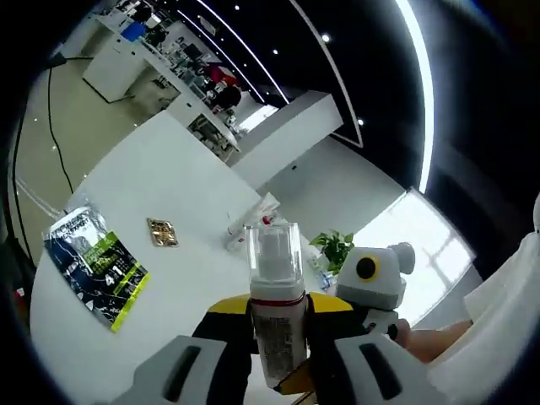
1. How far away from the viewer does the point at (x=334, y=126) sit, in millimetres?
2852 millimetres.
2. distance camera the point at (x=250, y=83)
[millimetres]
4766 millimetres.
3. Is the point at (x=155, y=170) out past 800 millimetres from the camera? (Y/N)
N.
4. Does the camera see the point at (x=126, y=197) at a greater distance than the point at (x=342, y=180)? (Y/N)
N.
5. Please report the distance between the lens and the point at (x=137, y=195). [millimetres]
277 millimetres.
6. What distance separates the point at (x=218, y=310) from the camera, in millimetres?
85 millimetres.
